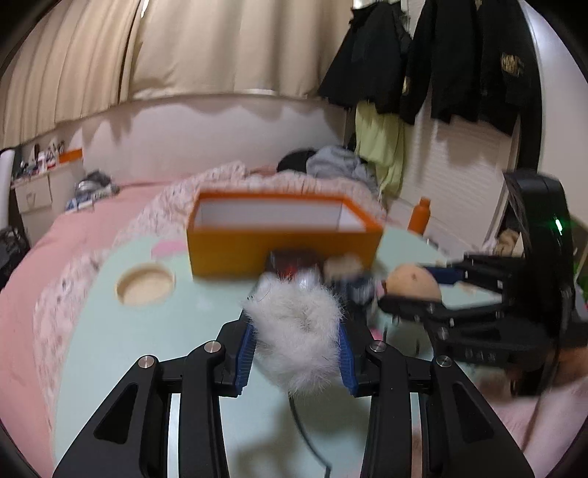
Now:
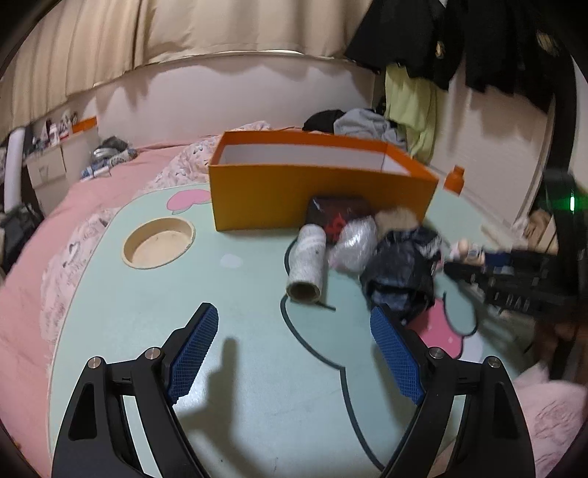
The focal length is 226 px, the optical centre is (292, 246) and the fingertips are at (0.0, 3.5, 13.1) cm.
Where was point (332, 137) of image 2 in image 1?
[295, 192]
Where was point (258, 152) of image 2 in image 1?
[230, 210]
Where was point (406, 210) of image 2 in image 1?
[352, 256]
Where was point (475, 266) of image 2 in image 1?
[417, 303]
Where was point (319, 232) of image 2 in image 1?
[274, 279]
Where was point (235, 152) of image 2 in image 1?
[209, 211]
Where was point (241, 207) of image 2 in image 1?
[213, 259]
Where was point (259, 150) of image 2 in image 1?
[230, 209]
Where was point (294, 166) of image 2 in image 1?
[256, 231]
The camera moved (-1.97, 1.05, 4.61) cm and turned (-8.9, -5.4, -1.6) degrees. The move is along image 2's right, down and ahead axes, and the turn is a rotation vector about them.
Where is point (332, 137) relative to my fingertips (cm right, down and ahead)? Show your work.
Same point in image 1: (295, 192)
Lens distortion: too large to triangulate
Estimated depth: about 28.2 cm
Right of the camera: about 5.5 cm
Down from the camera: about -14.9 cm
From the fingertips = (right, down, depth) - fingertips = (5.5, -14.9, 28.2) - (0.0, 3.5, 13.1) = (5.5, -18.4, 15.1) cm
Between the fingers? no
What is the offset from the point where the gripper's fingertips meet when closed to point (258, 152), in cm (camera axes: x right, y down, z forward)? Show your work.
Same point in image 1: (230, 210)
Lens distortion: too large to triangulate
Estimated depth: about 27.8 cm
Right of the camera: about -4.4 cm
Down from the camera: about -12.4 cm
From the fingertips = (right, down, depth) - fingertips = (-4.4, -12.4, 27.8) - (0.0, 3.5, 13.1) = (-4.4, -15.9, 14.7) cm
Between the fingers? no
